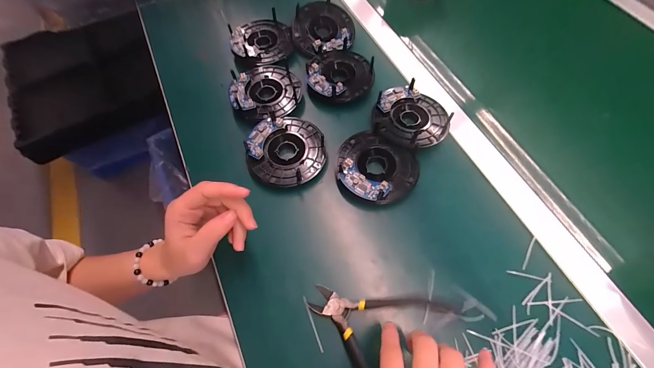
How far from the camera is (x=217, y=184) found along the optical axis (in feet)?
0.760

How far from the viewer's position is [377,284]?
0.300 meters

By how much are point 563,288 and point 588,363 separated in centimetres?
6.9

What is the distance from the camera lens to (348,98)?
1.296 ft

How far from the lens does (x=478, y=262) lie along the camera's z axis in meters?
0.309

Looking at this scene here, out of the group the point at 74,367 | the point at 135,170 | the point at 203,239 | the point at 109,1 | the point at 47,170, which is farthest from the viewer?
the point at 47,170

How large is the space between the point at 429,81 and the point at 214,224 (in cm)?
61.2

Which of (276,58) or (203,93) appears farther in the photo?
(203,93)

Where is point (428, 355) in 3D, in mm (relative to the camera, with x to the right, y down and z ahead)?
(76, 128, 208)

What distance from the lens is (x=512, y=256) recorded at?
312 millimetres

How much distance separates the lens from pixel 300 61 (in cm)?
43.6

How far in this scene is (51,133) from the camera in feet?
2.959

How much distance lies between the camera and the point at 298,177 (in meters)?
0.335

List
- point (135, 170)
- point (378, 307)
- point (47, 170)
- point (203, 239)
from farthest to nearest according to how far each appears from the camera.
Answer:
point (47, 170) → point (135, 170) → point (378, 307) → point (203, 239)

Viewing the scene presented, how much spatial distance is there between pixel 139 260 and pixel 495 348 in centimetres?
36.1

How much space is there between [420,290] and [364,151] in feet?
0.575

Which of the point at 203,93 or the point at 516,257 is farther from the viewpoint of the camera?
the point at 203,93

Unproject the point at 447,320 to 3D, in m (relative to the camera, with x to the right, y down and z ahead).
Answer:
(0.123, 0.140, 0.284)

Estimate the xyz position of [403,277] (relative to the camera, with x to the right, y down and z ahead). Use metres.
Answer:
(0.084, 0.102, 0.303)

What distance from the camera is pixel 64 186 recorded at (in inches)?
55.16

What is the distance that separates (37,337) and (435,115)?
0.430 meters

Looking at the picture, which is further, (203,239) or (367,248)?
(367,248)
